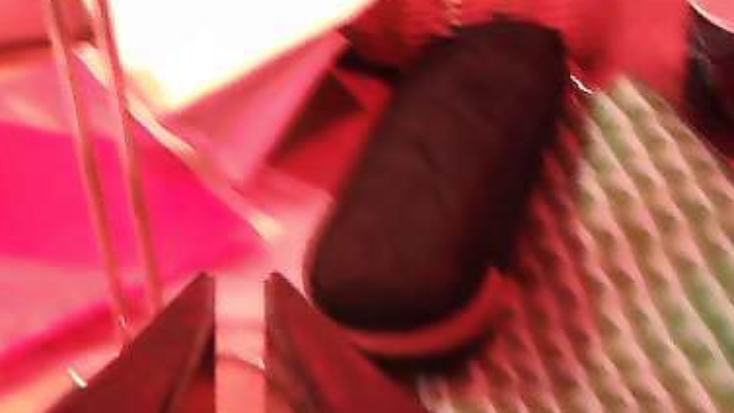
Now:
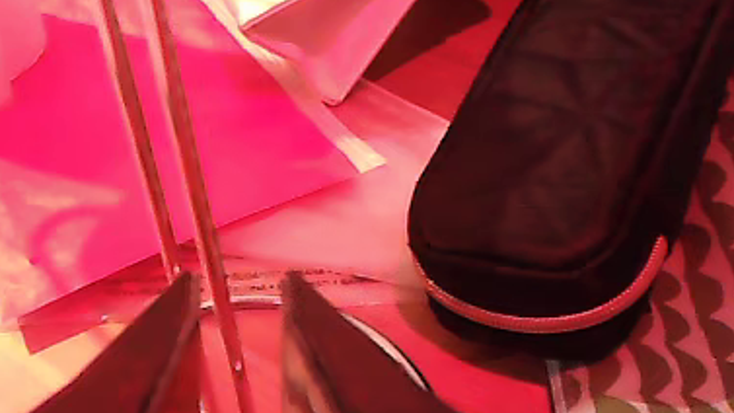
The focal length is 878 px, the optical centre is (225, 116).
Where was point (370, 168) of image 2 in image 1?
[271, 235]
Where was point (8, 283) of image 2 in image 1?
out of view
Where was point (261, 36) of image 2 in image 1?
[178, 129]
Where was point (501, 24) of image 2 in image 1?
[372, 116]
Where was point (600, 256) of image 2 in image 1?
[450, 285]
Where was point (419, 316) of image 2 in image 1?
hidden
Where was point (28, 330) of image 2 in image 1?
out of view
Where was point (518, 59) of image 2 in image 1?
[386, 141]
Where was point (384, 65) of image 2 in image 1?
[278, 151]
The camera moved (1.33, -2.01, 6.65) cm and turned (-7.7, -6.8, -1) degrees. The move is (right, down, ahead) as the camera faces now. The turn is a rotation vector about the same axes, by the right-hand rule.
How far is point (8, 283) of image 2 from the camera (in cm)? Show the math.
In image 1: out of view, so can't triangulate
Estimated depth ≈ 35.3 cm
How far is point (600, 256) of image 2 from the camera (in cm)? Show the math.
In image 1: (450, 285)
Lens distortion: small
With the camera's turn undone = (450, 285) rotated by (7.7, 6.8, 1) degrees = (558, 174)
Disparity in y = 174 - 256 = -82 px
Pixels from centre = 174 - 116 = 58 px
Depth = (focal length · move down - pixels from centre · move ahead) / disparity = (878 · (-2.01) - 58 · 6.65) / (-82) = (-1764.78 - 385.7) / (-82) = -2150.48 / (-82) = 26.2 cm
